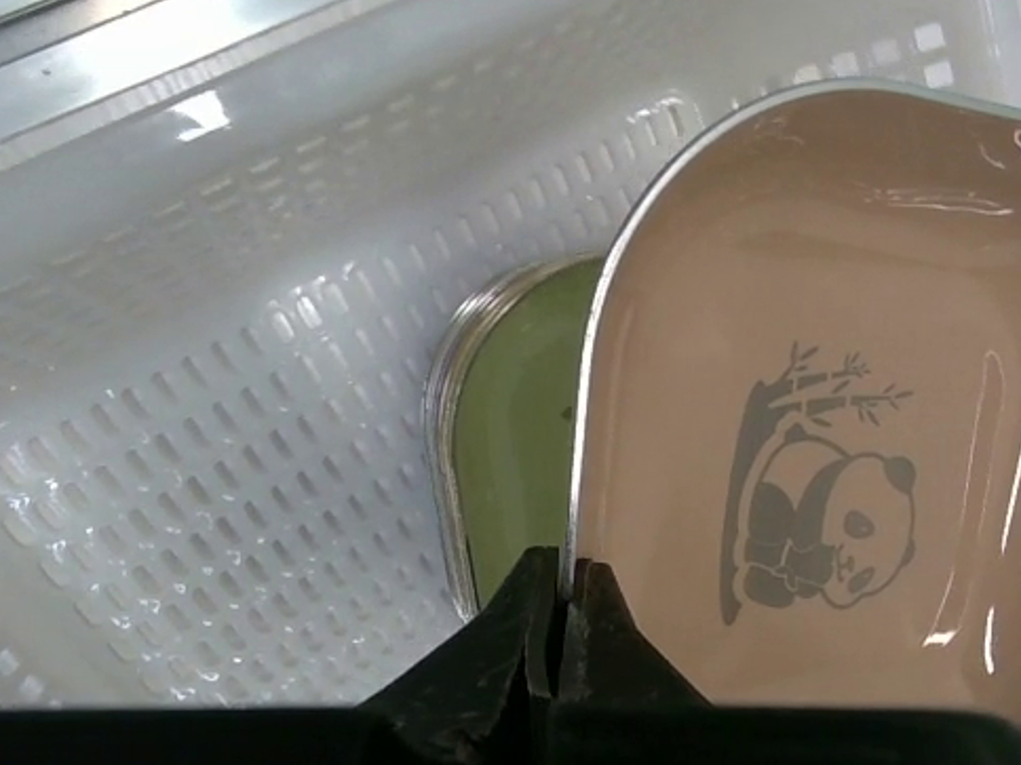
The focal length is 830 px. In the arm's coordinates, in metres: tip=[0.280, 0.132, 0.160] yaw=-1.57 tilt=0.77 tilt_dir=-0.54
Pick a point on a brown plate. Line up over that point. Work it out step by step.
Brown plate: pixel (912, 357)
Going straight down, the gripper lands at: (428, 467)
Gap right in the image ≈ 0.092 m
Gap up in the image ≈ 0.034 m
Image right, in the arm's axes = (cos(yaw), sin(yaw)) = (cos(-1.57), sin(-1.57)) = (0.001, -1.000)
Image up, in the arm's axes = (-sin(yaw), cos(yaw)) = (1.000, 0.001)
Move = gap right × image right + gap up × image up = 0.092 × (0.001, -1.000) + 0.034 × (1.000, 0.001) = (0.034, -0.092) m
Goal = tip + move = (0.280, 0.132) + (0.034, -0.092) = (0.314, 0.040) m
Distance to move = √(0.034² + (-0.092)²) = 0.098 m
Lined up already (within 0.02 m)? 0.098 ≥ 0.02, so no
